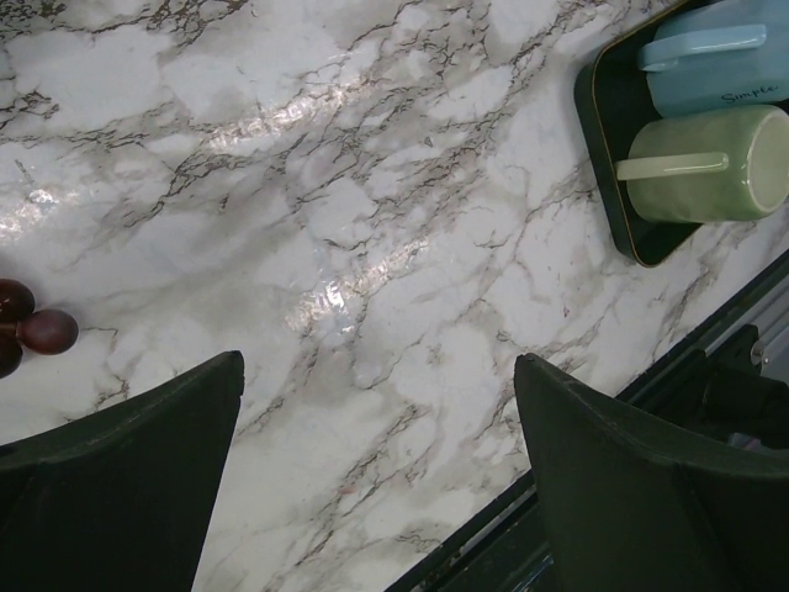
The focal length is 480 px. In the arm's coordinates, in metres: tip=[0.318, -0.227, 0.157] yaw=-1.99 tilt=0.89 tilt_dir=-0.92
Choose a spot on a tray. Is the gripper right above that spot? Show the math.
Tray: at (614, 107)
Going straight down, the gripper lands at: (259, 309)
Gap right in the image: about 0.282 m
Gap up in the image: about 0.142 m
Image right, in the arm's axes = (cos(yaw), sin(yaw)) = (cos(-1.99), sin(-1.99)) = (-0.407, -0.913)
Image up, in the arm's axes = (-sin(yaw), cos(yaw)) = (0.913, -0.407)
Move = gap right * image right + gap up * image up = 0.282 * (-0.407, -0.913) + 0.142 * (0.913, -0.407) = (0.015, -0.315) m
Target = tip + move = (0.318, -0.227) + (0.015, -0.315) = (0.333, -0.542) m
Length of the move = sqrt(0.015^2 + (-0.315)^2) = 0.315 m
Lined up (within 0.02 m)? 0.315 >= 0.02, so no
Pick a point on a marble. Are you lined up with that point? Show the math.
Marble: at (340, 191)
Going straight down, the gripper lands at: (259, 309)
Gap right in the image: about 0.049 m
Gap up in the image: about 0.067 m
Image right, in the arm's axes = (cos(yaw), sin(yaw)) = (cos(-1.99), sin(-1.99)) = (-0.407, -0.913)
Image up, in the arm's axes = (-sin(yaw), cos(yaw)) = (0.913, -0.407)
Move = gap right * image right + gap up * image up = 0.049 * (-0.407, -0.913) + 0.067 * (0.913, -0.407) = (0.041, -0.072) m
Target = tip + move = (0.318, -0.227) + (0.041, -0.072) = (0.359, -0.299) m
Length of the move = sqrt(0.041^2 + (-0.072)^2) = 0.083 m
Lined up (within 0.02 m)? 0.083 >= 0.02, so no
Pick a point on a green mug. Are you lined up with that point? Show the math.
Green mug: at (716, 165)
Going straight down, the gripper lands at: (259, 309)
Gap right in the image: about 0.298 m
Gap up in the image: about 0.089 m
Image right, in the arm's axes = (cos(yaw), sin(yaw)) = (cos(-1.99), sin(-1.99)) = (-0.407, -0.913)
Image up, in the arm's axes = (-sin(yaw), cos(yaw)) = (0.913, -0.407)
Move = gap right * image right + gap up * image up = 0.298 * (-0.407, -0.913) + 0.089 * (0.913, -0.407) = (-0.040, -0.308) m
Target = tip + move = (0.318, -0.227) + (-0.040, -0.308) = (0.278, -0.535) m
Length of the move = sqrt((-0.040)^2 + (-0.308)^2) = 0.311 m
Lined up (within 0.02 m)? 0.311 >= 0.02, so no
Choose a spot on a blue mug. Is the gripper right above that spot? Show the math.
Blue mug: at (719, 56)
Going straight down, the gripper lands at: (259, 309)
Gap right in the image: about 0.314 m
Gap up in the image: about 0.168 m
Image right, in the arm's axes = (cos(yaw), sin(yaw)) = (cos(-1.99), sin(-1.99)) = (-0.407, -0.913)
Image up, in the arm's axes = (-sin(yaw), cos(yaw)) = (0.913, -0.407)
Move = gap right * image right + gap up * image up = 0.314 * (-0.407, -0.913) + 0.168 * (0.913, -0.407) = (0.026, -0.355) m
Target = tip + move = (0.318, -0.227) + (0.026, -0.355) = (0.344, -0.582) m
Length of the move = sqrt(0.026^2 + (-0.355)^2) = 0.356 m
Lined up (within 0.02 m)? 0.356 >= 0.02, so no
